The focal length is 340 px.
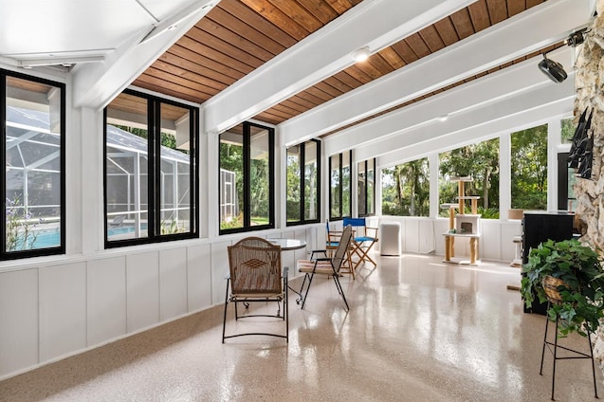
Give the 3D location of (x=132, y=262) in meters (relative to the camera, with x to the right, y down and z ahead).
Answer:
(-1.75, 0.63, 3.55)

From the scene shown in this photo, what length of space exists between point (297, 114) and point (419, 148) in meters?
4.57

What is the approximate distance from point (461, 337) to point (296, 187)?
13.4 ft

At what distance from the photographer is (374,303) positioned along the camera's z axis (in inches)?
181

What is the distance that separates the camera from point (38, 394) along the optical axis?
2480 mm

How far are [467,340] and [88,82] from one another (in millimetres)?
4232

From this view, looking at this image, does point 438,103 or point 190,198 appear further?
point 438,103

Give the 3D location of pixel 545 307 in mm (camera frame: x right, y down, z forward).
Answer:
(2942, 1287, 4148)

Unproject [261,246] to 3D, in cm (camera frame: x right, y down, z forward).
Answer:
(-40, 45, 334)

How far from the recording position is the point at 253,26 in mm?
2936

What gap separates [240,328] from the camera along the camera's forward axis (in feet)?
12.2

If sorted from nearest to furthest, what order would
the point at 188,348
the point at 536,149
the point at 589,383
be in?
the point at 589,383 < the point at 188,348 < the point at 536,149

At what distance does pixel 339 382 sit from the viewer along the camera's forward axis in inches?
102

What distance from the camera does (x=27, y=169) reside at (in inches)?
118

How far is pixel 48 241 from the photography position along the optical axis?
10.2ft

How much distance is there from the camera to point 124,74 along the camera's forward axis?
9.11 ft

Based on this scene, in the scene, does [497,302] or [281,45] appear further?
[497,302]

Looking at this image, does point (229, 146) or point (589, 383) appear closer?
point (589, 383)

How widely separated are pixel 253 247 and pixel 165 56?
198 cm

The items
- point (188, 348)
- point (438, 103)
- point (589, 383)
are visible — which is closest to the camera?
point (589, 383)

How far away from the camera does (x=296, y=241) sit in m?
4.63

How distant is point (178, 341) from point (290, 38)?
123 inches

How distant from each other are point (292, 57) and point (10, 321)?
341 centimetres
